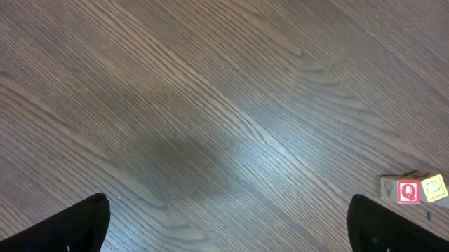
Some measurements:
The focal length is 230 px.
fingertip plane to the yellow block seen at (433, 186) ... 0.16 m
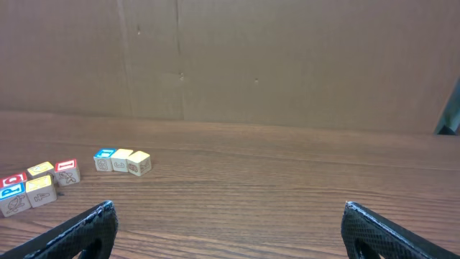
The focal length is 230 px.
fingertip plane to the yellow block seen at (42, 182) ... 0.21 m
